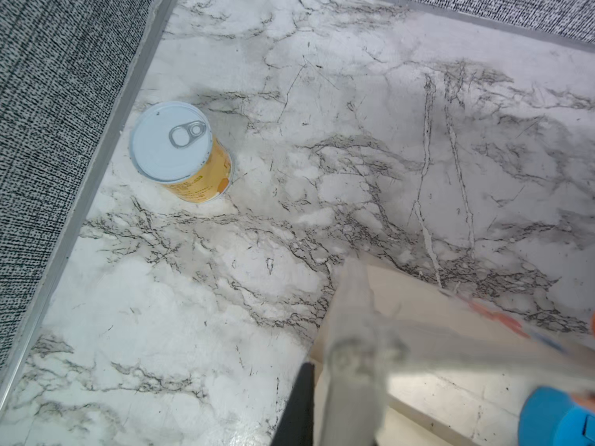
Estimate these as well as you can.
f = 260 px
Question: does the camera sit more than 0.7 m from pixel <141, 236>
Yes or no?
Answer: no

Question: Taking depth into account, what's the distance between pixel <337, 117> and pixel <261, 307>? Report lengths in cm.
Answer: 22 cm

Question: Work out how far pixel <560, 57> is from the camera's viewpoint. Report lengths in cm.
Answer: 30 cm

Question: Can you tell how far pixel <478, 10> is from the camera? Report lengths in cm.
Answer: 33 cm

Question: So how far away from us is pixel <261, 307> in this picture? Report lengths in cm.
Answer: 27 cm

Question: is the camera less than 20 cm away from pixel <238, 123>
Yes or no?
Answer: no

